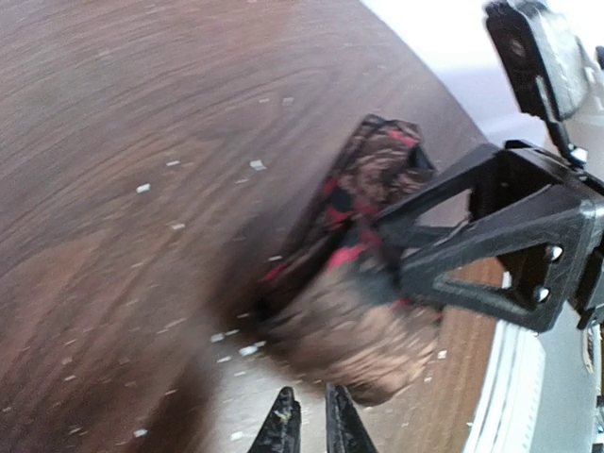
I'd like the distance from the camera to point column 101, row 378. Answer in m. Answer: ~0.099 meters
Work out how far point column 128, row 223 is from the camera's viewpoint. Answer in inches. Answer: ~5.0 inches
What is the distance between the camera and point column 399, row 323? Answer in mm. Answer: ~119 millimeters
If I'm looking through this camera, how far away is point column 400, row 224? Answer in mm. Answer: ~158 millimeters
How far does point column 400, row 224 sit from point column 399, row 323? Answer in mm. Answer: ~57 millimeters
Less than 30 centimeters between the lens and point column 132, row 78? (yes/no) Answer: yes
